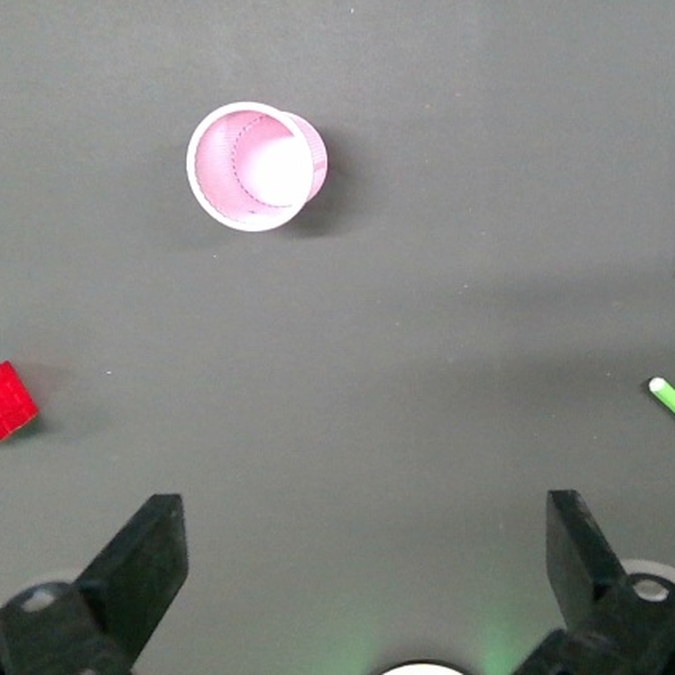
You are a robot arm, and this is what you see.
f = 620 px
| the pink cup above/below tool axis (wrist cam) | 0.15 meters up. |
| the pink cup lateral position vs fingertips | 0.12 meters to the left. |
